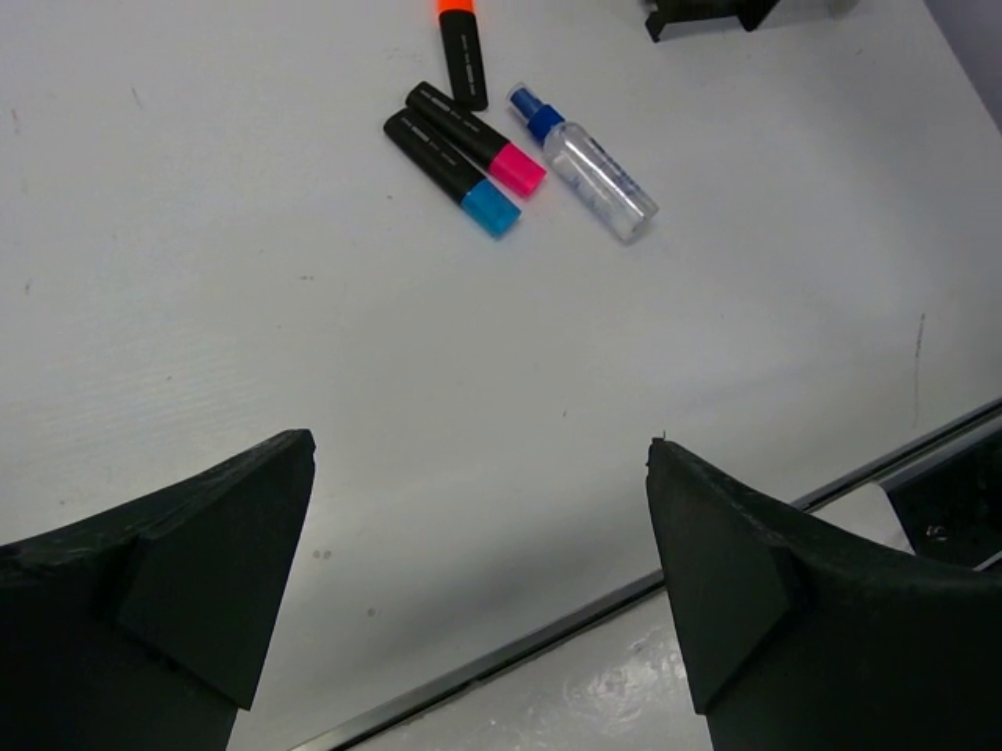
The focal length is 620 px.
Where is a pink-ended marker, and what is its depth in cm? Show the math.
Pixel: (489, 149)
Edges: (414, 90), (535, 186)
Size in the image = sqrt((535 - 414)**2 + (186 - 90)**2) = 154 px
Physical size ~ 10.3 cm
Distance from the camera = focal length * physical size / size in the image = 620 * 10.3 / 154 = 41.5 cm
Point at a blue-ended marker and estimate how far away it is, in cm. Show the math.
Pixel: (409, 132)
Edges: (394, 116), (509, 227)
Size in the image = sqrt((509 - 394)**2 + (227 - 116)**2) = 160 px
Physical size ~ 10.4 cm
Distance from the camera = focal length * physical size / size in the image = 620 * 10.4 / 160 = 40.3 cm
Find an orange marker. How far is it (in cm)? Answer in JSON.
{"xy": [461, 71], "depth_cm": 42.1}
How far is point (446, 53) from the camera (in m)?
0.427
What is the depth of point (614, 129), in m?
0.459
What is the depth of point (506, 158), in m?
0.409
